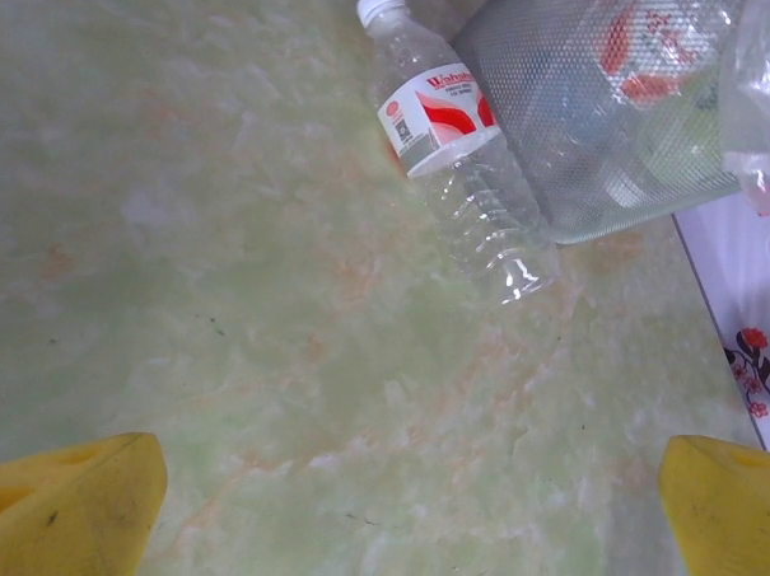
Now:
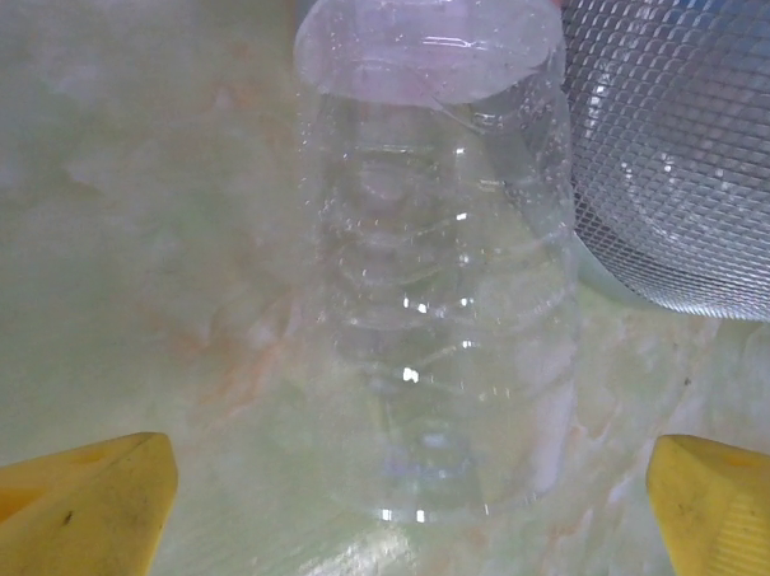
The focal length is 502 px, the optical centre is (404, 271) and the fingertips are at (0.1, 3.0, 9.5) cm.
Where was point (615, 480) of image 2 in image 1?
[526, 379]
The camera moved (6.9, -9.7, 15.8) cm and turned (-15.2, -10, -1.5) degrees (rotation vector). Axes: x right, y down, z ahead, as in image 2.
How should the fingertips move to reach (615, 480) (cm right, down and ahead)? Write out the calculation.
In image 1: (526, 379)
Lens distortion: small
With the camera's turn undone = (526, 379) rotated by (15.2, 10, 1.5) degrees = (619, 251)
Disparity in y = 251 - 480 = -229 px
Pixels from centre = 251 - 271 = -20 px
Depth = (focal length · move down - pixels from centre · move ahead) / disparity = (502 · (-9.7) - (-20) · 15.8) / (-229) = (-4869.4 - (-316)) / (-229) = -4553.4 / (-229) = 19.9 cm
Right of the camera = (x - centre x) · depth / focal length = (615 - 404) · 19.9 / 502 = 8.4 cm
Down from the camera = (y - centre y) · depth / focal length = (480 - 271) · 19.9 / 502 = 8.3 cm
Offset = (right, down, depth) - fingertips = (8.4, 8.3, 19.9) - (0.1, 3.0, 9.5) = (8.3, 5.3, 10.4) cm
Between the fingers? no
